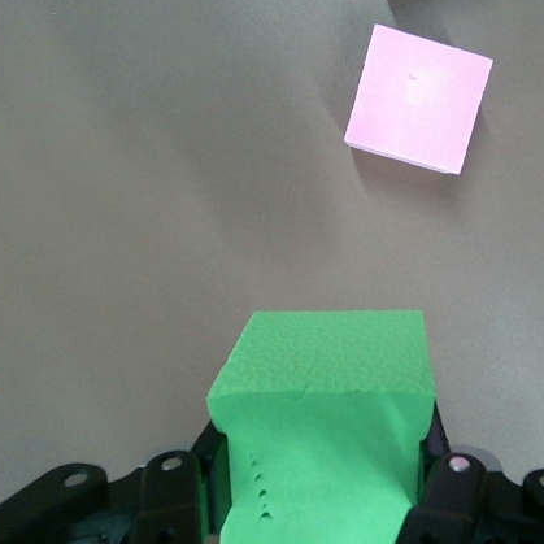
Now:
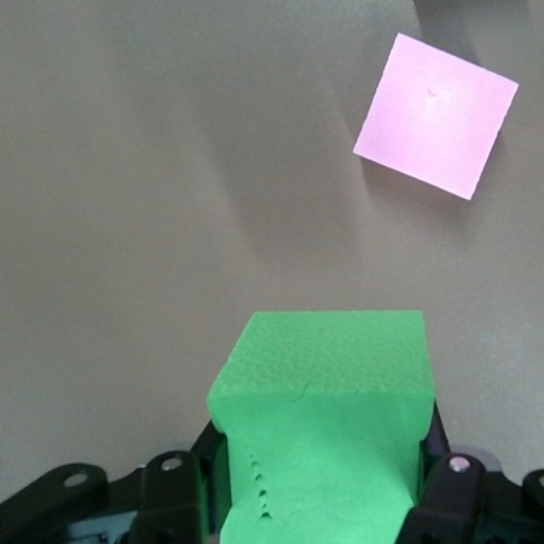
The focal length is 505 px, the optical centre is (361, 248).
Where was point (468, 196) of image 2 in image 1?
[457, 171]
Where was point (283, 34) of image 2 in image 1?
[265, 39]
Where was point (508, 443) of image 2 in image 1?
[522, 409]
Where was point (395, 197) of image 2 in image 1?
[388, 184]
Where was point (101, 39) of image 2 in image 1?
[92, 62]
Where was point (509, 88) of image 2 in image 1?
[484, 65]
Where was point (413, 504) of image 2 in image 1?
moved
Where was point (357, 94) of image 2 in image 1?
[341, 89]
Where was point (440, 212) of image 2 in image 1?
[432, 193]
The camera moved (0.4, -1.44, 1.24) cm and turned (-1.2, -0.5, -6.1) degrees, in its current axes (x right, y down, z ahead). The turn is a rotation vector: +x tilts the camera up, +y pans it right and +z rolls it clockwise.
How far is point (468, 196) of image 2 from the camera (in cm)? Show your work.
Same point in image 1: (457, 171)
Lens distortion: small
With the camera's turn undone = (457, 171) rotated by (1.2, 0.5, 6.1) degrees = (470, 171)
Disparity in y = 171 − 196 = -25 px
Pixels from centre = 171 − 248 = -77 px
Depth = (focal length × move down − pixels from centre × move ahead) ÷ disparity = (505 × (-1.44) − (-77) × 1.24) ÷ (-25) = (-727.2 − (-95.48)) ÷ (-25) = -631.72 ÷ (-25) = 25.3 cm
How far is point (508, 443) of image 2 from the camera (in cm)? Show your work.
Same point in image 1: (522, 409)
Lens distortion: small
With the camera's turn undone = (522, 409) rotated by (1.2, 0.5, 6.1) degrees = (508, 414)
Disparity in y = 414 − 443 = -29 px
Pixels from centre = 414 − 248 = 166 px
Depth = (focal length × move down − pixels from centre × move ahead) ÷ disparity = (505 × (-1.44) − 166 × 1.24) ÷ (-29) = (-727.2 − 205.84) ÷ (-29) = -933.04 ÷ (-29) = 32.2 cm
